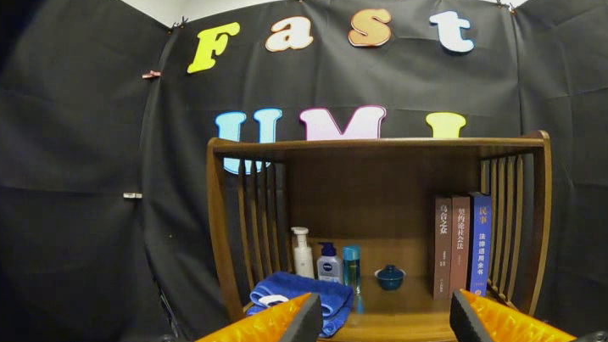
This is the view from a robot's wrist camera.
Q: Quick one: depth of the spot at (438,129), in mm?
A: Approximately 982 millimetres
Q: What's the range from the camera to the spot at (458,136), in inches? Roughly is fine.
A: Approximately 38 inches
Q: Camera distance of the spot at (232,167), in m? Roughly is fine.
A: Approximately 1.18 metres
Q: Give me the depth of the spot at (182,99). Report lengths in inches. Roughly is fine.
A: Approximately 51 inches
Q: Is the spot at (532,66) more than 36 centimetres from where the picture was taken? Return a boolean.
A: True
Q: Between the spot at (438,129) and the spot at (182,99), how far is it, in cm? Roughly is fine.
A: Approximately 123 centimetres
